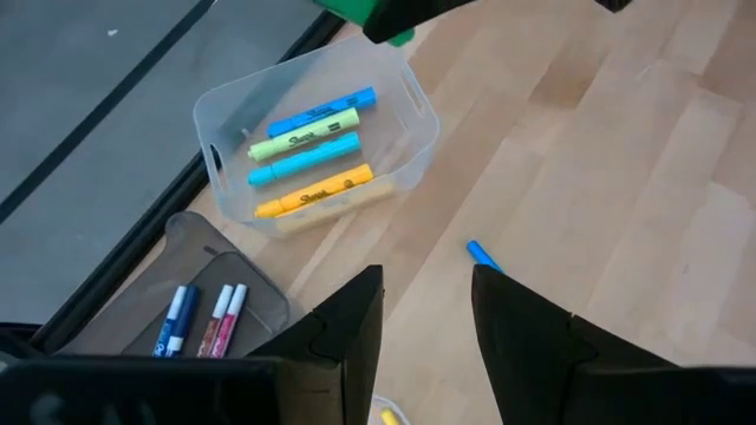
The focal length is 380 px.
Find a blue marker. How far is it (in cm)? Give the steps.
Location: (360, 99)
Edge pixels: (268, 130), (374, 95)
Apparent size = √((374 - 268)² + (130 - 95)²) = 112 px
True size ≈ 12.0 cm
Depth = focal length · true size / apparent size = 380 · 12.0 / 112 = 40.7 cm
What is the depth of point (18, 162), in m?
1.478
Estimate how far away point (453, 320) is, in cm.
34.2
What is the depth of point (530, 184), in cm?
38.0
